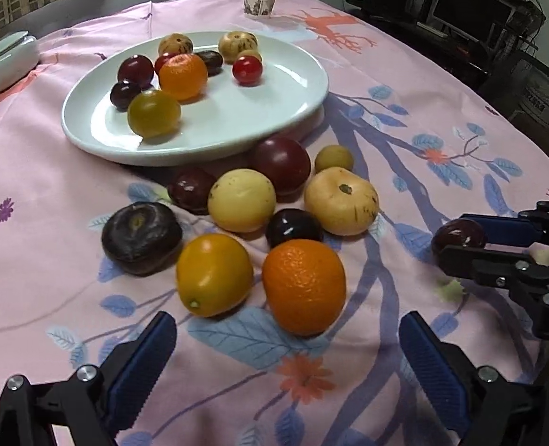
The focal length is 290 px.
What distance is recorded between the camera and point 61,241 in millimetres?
158

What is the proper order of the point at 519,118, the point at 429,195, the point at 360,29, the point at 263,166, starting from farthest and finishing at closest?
the point at 519,118 > the point at 360,29 > the point at 429,195 > the point at 263,166

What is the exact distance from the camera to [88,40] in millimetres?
392

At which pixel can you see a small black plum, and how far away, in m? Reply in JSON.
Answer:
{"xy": [294, 227], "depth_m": 0.153}

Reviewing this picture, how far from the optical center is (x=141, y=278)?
15.0cm

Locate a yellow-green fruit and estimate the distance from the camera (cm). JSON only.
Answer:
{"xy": [154, 113], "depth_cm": 18.9}

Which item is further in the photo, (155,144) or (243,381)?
(155,144)

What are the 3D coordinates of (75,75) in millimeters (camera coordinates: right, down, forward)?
(-287, -213, 304)

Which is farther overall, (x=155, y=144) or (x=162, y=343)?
(x=155, y=144)

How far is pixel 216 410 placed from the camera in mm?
110

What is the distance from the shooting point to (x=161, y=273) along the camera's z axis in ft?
0.502

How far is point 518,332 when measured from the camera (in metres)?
0.117

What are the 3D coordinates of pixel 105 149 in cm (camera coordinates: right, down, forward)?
(-11.1, -4.9, 16.4)

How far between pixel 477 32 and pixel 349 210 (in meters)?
1.505

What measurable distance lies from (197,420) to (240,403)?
22 millimetres

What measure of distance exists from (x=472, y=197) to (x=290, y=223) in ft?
0.564

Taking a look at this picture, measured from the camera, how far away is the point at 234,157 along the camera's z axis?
0.206 m

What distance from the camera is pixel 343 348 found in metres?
0.132

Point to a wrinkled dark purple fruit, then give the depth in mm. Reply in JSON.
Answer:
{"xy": [141, 237], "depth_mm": 144}

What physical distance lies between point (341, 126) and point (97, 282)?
232 mm

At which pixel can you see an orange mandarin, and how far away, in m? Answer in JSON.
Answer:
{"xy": [183, 76], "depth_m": 0.224}

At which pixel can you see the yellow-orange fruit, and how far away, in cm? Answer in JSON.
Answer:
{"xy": [214, 274], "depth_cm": 12.2}

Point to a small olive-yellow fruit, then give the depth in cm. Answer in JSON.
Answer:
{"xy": [333, 158], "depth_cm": 19.1}
